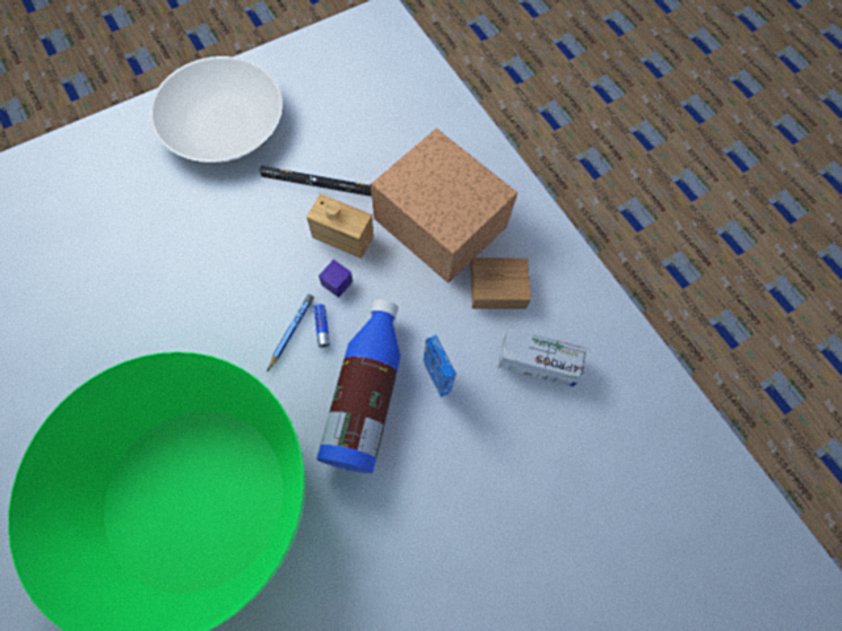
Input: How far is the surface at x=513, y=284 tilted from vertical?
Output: 90 degrees
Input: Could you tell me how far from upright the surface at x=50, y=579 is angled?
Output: 12 degrees
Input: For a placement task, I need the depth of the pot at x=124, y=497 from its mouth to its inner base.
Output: 10.3 cm
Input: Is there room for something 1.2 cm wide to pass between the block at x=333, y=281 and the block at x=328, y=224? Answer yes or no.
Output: yes
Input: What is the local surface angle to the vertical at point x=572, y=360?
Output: 90 degrees
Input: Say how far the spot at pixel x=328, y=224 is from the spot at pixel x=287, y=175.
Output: 11.6 cm
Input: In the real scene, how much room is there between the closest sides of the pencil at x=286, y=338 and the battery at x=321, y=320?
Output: 0.6 cm
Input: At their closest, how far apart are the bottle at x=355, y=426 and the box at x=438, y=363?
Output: 2.6 cm
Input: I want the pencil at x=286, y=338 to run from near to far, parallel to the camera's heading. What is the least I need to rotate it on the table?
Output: 20 degrees
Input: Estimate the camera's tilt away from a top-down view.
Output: 21 degrees
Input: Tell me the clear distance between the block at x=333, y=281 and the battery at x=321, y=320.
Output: 1.9 cm
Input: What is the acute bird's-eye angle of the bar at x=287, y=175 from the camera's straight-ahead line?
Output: 84 degrees
